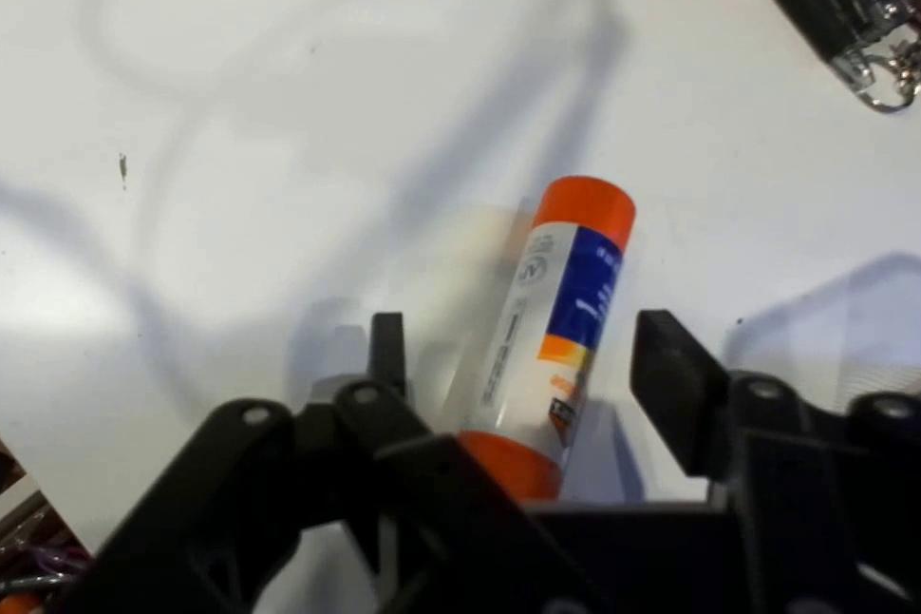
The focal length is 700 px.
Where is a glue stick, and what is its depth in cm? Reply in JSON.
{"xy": [516, 434], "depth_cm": 16.3}
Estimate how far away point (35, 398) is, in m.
0.175
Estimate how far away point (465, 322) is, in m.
0.202
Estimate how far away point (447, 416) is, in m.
0.191
